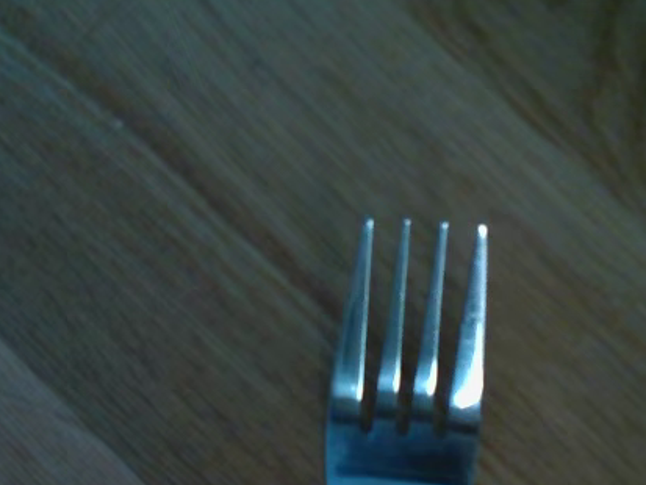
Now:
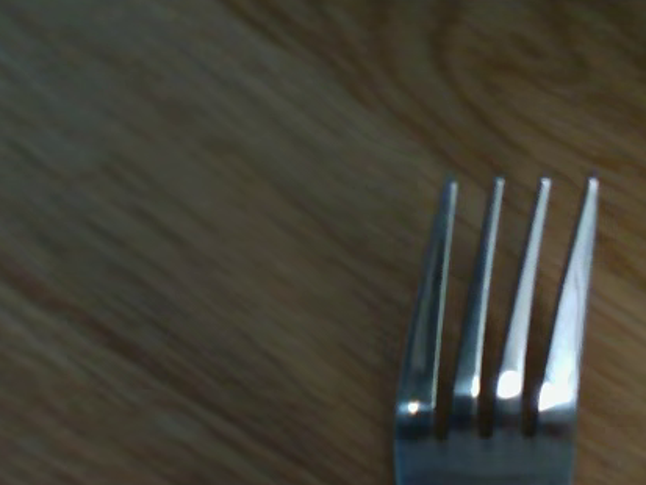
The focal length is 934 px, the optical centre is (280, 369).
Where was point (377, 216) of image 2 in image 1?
[616, 296]
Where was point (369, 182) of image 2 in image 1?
[614, 267]
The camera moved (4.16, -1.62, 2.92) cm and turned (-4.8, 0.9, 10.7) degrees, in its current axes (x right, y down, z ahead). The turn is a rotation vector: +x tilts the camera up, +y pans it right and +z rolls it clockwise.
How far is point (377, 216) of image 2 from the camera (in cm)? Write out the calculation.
Match in image 1: (616, 296)
Lens distortion: small
Corrected for the turn = (616, 296) rotated by (4.8, -0.9, -10.7) degrees = (577, 157)
Parallax in x = 577 − 377 = 200 px
Pixels from centre = 577 − 280 = 297 px
Depth = (focal length × move right − pixels from centre × move ahead) ÷ parallax = (934 × 4.16 − 297 × 2.92) ÷ 200 = (3885.44 − 867.24) ÷ 200 = 3018.2 ÷ 200 = 15.1 cm
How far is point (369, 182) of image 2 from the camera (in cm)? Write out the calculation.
Match in image 1: (614, 267)
Lens distortion: small
Corrected for the turn = (614, 267) rotated by (4.8, -0.9, -10.7) degrees = (570, 128)
Parallax in x = 570 − 369 = 201 px
Pixels from centre = 570 − 280 = 290 px
Depth = (focal length × move right − pixels from centre × move ahead) ÷ parallax = (934 × 4.16 − 290 × 2.92) ÷ 201 = (3885.44 − 846.8) ÷ 201 = 3038.64 ÷ 201 = 15.1 cm
